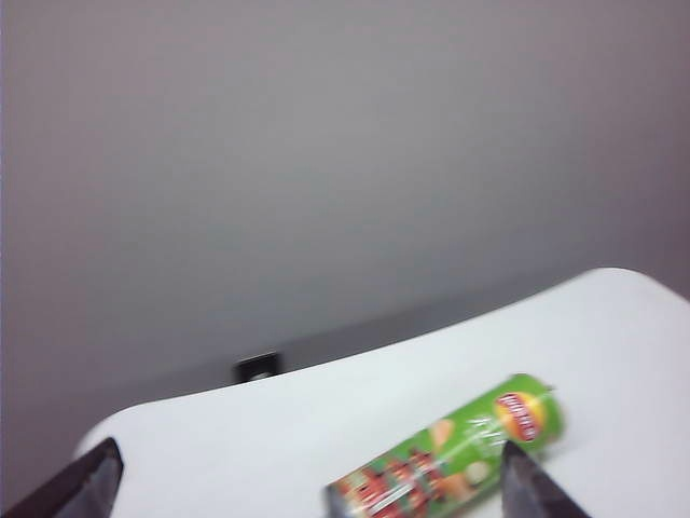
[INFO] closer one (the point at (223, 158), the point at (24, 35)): point at (24, 35)
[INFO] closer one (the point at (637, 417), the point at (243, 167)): point at (637, 417)
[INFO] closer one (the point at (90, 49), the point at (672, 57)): point at (90, 49)
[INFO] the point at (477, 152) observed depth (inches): 34.5
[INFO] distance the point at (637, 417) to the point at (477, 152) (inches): 20.8
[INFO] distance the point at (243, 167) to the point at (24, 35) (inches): 11.8
